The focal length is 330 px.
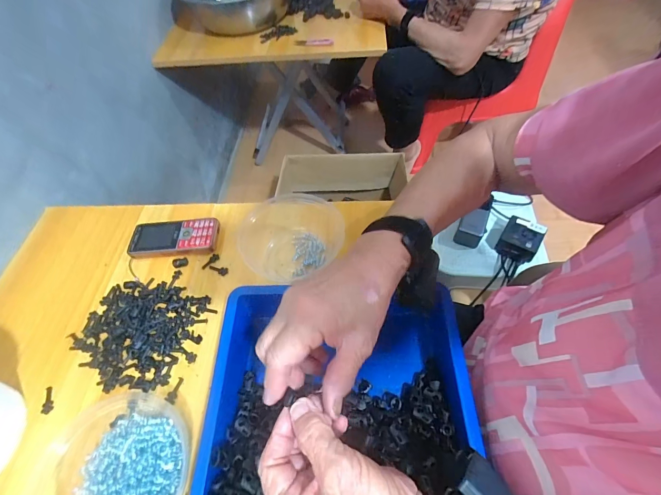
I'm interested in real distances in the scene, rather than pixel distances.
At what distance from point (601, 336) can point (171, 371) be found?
418 mm

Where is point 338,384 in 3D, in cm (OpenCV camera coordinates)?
(0.6, 10.9, 26.2)

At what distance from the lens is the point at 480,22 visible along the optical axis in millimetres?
700

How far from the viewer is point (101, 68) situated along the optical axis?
2.337 ft

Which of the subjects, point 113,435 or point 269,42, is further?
point 269,42

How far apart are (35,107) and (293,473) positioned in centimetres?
69.2

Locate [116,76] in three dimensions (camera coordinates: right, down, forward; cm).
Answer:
(-48.7, -38.9, 75.2)

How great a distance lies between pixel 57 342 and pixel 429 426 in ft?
1.518

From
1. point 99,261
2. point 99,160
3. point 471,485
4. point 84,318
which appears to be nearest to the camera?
point 471,485

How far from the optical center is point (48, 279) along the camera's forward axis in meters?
0.487

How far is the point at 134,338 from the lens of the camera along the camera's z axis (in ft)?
1.358

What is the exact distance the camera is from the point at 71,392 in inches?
15.36

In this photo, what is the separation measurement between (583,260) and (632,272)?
0.056m

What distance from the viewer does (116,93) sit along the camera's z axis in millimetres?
756

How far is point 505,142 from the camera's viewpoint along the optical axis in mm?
329

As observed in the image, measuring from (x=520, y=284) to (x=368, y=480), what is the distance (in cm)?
36.7

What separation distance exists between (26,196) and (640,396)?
76.9cm

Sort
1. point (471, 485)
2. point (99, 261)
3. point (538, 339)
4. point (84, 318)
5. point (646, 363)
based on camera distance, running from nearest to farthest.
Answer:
point (646, 363) → point (471, 485) → point (538, 339) → point (84, 318) → point (99, 261)

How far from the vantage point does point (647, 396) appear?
197 mm

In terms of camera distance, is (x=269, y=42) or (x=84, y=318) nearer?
(x=84, y=318)

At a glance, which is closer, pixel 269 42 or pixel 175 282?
pixel 175 282

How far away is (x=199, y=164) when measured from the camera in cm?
112.2

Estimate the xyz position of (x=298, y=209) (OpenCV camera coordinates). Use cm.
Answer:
(-5.0, -5.8, 50.7)
